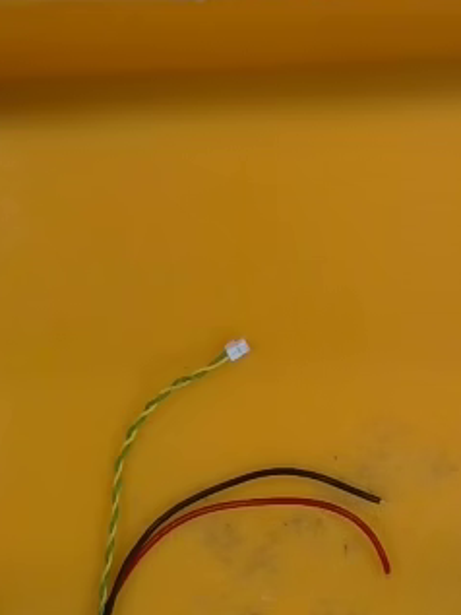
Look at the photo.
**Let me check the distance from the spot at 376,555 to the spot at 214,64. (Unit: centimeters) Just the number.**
14.2

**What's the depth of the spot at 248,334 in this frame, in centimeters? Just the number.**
21.0

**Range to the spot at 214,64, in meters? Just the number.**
0.194

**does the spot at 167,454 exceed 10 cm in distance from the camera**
yes

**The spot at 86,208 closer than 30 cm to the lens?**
yes

